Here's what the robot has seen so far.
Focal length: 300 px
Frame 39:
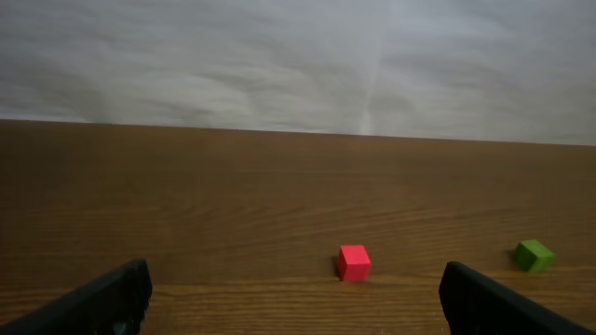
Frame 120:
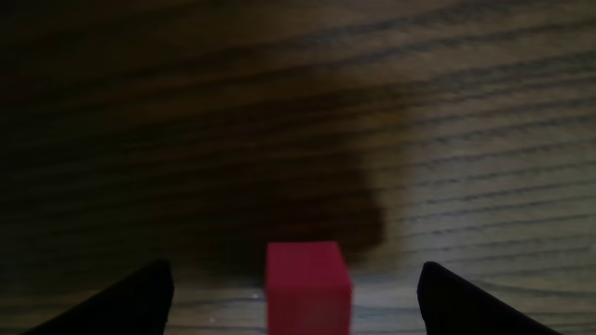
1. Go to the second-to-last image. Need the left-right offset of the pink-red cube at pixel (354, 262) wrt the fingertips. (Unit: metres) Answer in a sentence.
In the left-right direction, the pink-red cube at pixel (354, 262) is displaced from the claw by 0.054 meters to the right.
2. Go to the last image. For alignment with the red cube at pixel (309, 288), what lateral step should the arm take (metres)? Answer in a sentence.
The left/right gap between the gripper fingers and the red cube at pixel (309, 288) measures 0.005 meters to the right.
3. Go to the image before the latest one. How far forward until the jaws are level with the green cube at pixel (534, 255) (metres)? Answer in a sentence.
In the gripper's forward direction, the gap from the tips to the green cube at pixel (534, 255) measures 0.215 meters.
